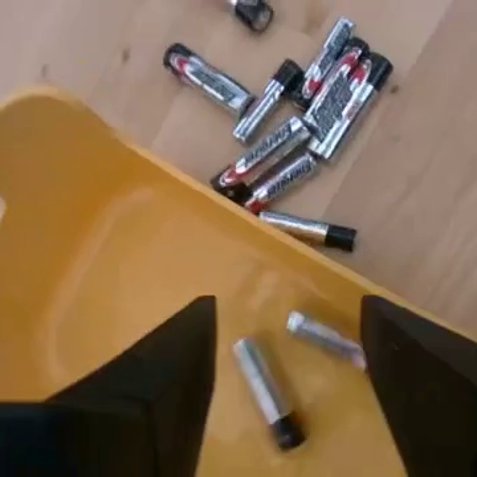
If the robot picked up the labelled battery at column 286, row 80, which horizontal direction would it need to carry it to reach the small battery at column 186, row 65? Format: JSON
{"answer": "left"}
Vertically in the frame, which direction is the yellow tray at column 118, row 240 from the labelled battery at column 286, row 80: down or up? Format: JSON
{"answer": "down"}
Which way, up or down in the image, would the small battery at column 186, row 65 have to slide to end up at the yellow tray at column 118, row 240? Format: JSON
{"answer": "down"}
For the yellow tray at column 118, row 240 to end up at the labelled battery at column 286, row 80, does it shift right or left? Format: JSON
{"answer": "right"}
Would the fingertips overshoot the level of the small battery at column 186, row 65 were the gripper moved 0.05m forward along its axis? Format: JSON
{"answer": false}
